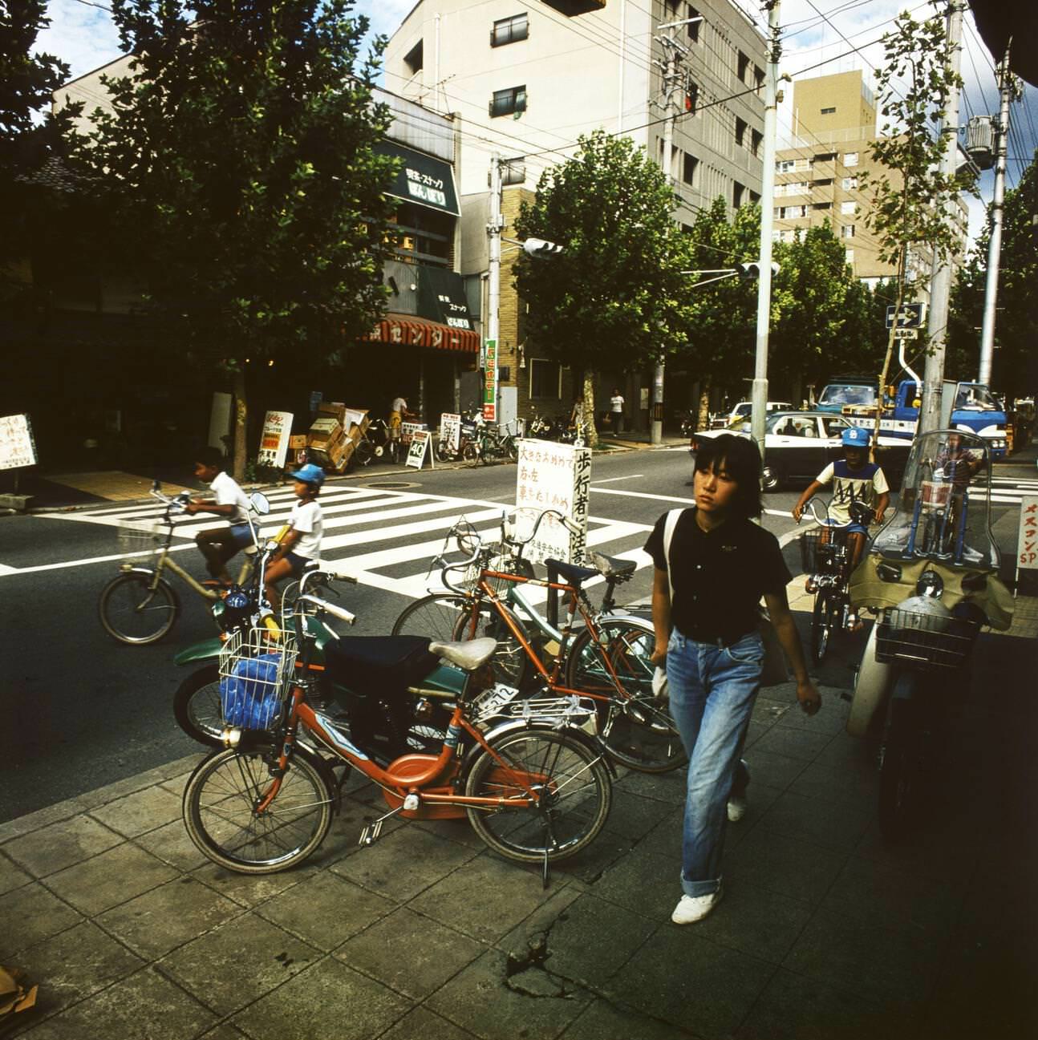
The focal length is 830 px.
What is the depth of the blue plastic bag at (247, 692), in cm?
350.6
